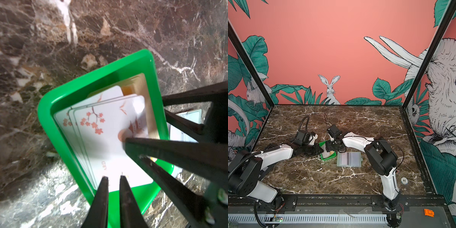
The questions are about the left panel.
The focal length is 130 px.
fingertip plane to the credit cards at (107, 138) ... 0.021 metres
